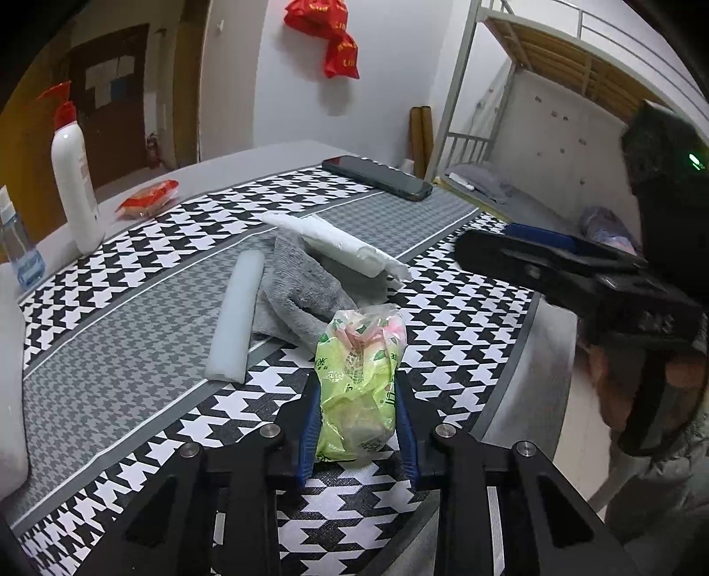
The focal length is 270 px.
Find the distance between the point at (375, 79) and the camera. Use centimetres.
128.5 centimetres

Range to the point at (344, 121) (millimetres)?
1382 millimetres

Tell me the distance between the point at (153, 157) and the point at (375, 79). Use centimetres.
277.8 centimetres

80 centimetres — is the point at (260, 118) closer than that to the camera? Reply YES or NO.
NO

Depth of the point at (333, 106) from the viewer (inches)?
49.0 inches

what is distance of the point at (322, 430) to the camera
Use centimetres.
10.3 centimetres

